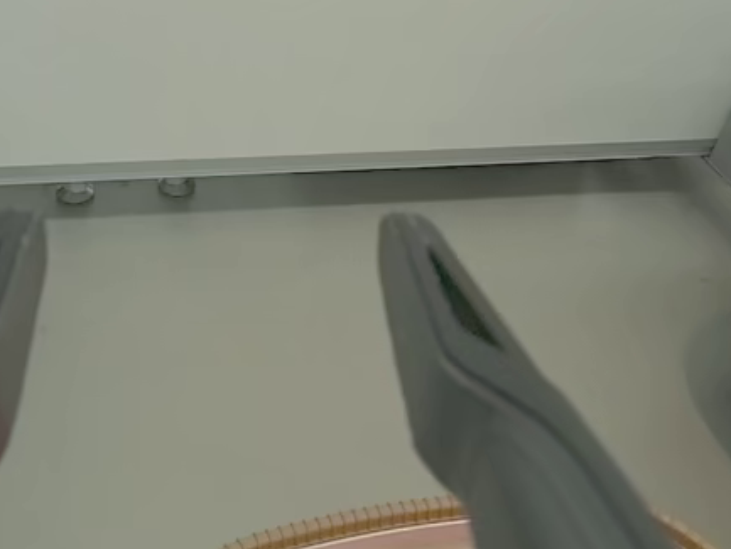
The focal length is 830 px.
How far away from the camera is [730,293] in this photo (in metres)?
0.858

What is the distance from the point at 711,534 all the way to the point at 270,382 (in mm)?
330

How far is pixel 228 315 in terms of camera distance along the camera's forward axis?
2.384 feet

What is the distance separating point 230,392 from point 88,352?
125 mm

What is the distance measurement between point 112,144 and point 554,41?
0.413m

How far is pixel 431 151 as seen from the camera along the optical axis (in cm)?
82.5

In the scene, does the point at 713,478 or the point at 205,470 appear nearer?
the point at 205,470

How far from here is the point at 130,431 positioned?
62.0 cm

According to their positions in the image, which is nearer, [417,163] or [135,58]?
[135,58]

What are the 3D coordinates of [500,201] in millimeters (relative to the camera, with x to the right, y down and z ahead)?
(140, -79, 912)

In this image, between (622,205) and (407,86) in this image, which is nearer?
(407,86)

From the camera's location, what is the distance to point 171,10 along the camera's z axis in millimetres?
638

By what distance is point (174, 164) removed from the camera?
29.37 inches

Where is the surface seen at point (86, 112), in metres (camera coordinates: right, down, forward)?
(-0.240, -0.141, 0.678)

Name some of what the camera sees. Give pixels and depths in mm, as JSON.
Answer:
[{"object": "basket", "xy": [287, 536], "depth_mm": 421}]

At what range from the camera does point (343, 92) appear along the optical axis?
0.745 meters

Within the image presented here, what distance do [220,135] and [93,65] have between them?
0.139m

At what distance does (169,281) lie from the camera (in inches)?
29.19
